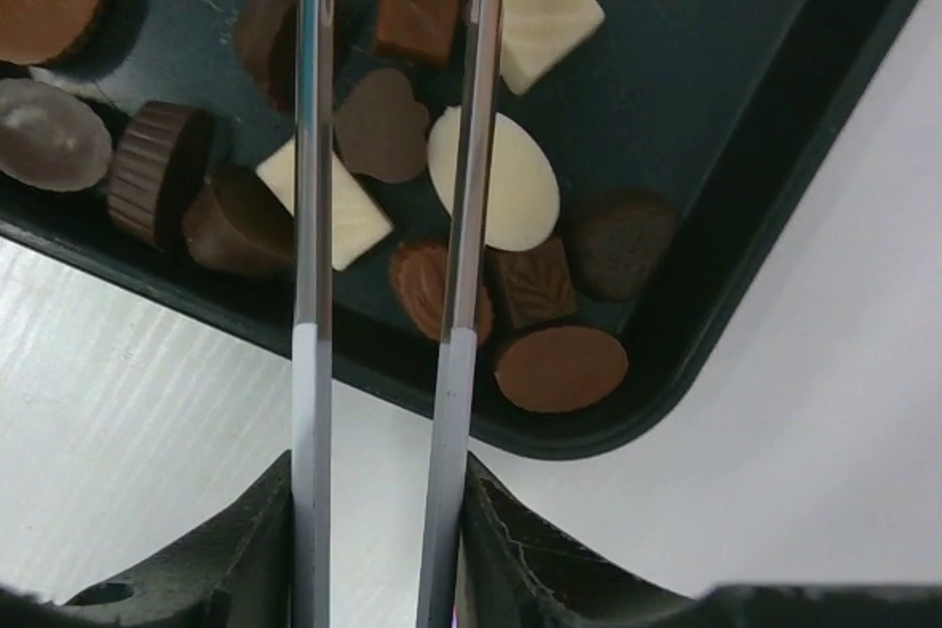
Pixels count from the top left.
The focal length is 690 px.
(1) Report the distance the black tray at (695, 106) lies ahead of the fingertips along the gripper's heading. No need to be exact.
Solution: About 10 cm along the axis.
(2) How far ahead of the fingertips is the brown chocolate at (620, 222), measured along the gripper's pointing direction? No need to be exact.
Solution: The brown chocolate at (620, 222) is 7 cm ahead.
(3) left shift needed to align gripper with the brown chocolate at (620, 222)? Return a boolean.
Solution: false
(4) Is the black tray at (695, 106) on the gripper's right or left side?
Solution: My answer: right.
